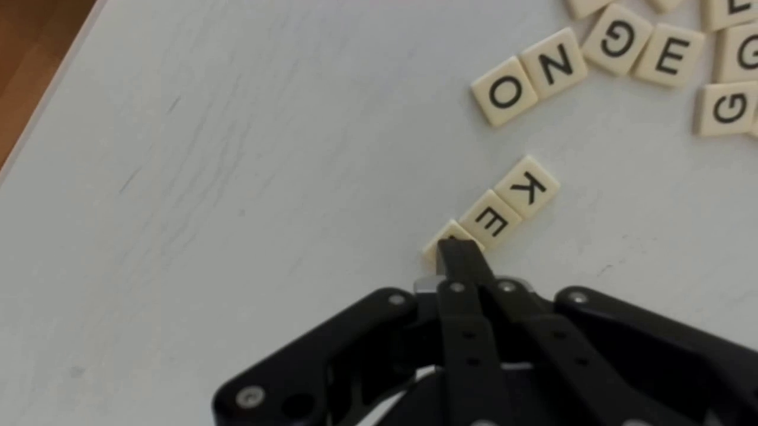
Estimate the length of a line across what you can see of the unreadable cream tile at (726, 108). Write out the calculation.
Actual size: about 1.9 cm
Edges: (725, 83), (728, 133)
Apparent size = sqrt((728 - 725)^2 + (133 - 83)^2) = 50 px
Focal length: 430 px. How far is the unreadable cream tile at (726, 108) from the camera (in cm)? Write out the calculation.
Depth = focal length * actual size / apparent size = 430 * 1.9 / 50 = 16.3 cm
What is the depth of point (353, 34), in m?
0.15
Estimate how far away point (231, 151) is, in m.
0.17
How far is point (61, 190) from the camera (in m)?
0.17
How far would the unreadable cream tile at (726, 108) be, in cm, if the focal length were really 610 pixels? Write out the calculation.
Depth = focal length * actual size / apparent size = 610 * 1.9 / 50 = 23.2 cm
